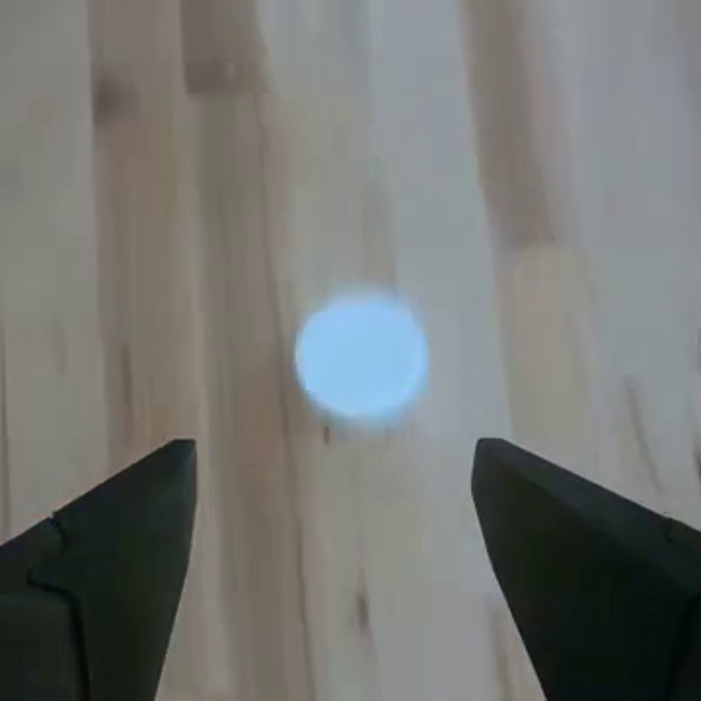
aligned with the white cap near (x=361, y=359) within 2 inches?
yes

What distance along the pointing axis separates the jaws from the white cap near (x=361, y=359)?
Approx. 100 millimetres.

